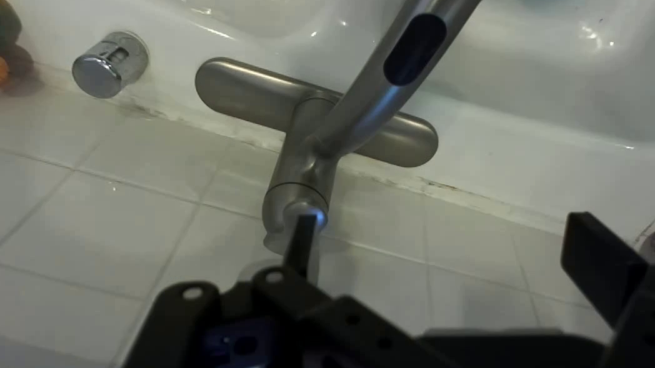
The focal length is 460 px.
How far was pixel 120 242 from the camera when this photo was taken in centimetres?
37.8

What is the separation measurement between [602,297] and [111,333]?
301 mm

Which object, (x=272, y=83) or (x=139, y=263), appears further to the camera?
(x=272, y=83)

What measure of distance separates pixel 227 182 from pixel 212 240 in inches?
3.11

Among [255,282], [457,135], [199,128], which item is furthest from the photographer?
[199,128]

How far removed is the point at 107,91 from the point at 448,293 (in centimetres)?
36.3

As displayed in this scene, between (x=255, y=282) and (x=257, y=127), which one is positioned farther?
(x=257, y=127)

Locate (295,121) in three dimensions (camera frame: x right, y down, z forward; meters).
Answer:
(-0.030, -0.059, 0.430)

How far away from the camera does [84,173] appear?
0.425m

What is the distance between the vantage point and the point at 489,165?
502 millimetres

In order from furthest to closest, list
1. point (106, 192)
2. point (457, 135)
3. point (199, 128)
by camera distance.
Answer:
point (199, 128) > point (457, 135) > point (106, 192)

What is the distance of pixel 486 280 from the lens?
1.464ft

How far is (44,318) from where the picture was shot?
31.6cm

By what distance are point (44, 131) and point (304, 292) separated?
17.21 inches

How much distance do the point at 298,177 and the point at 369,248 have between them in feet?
0.405

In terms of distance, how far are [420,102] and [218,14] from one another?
21.6 centimetres

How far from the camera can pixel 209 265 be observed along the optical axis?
38.1 cm

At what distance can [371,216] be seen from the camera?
0.479 metres

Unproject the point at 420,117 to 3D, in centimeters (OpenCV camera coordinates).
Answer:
(9.9, -7.1, 47.9)

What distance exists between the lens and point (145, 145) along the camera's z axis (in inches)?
18.64

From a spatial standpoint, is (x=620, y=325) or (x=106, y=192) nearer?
(x=620, y=325)

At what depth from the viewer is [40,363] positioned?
29.5 centimetres

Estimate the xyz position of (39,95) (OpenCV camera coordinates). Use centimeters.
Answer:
(-29.4, -9.1, 49.0)
